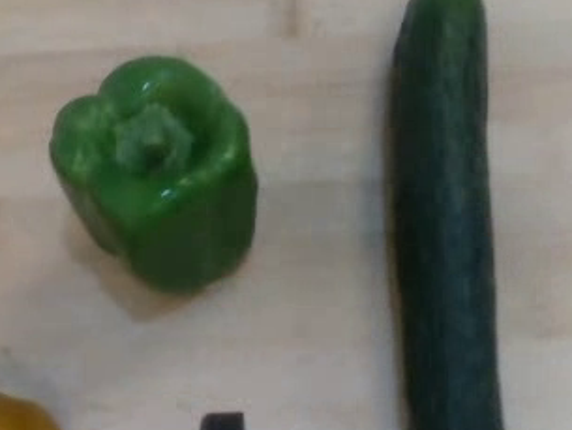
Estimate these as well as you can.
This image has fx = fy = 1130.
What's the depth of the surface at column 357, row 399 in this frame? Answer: Approx. 43.2 centimetres.
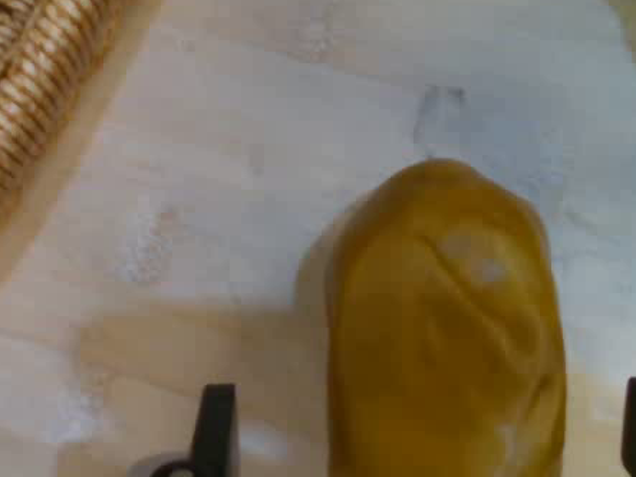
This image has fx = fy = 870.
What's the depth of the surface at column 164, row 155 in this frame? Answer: Approx. 24.6 centimetres.
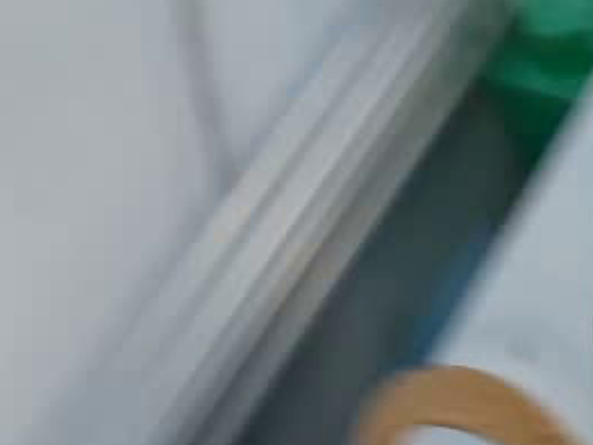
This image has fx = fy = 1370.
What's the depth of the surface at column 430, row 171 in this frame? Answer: Approx. 85.6 centimetres.
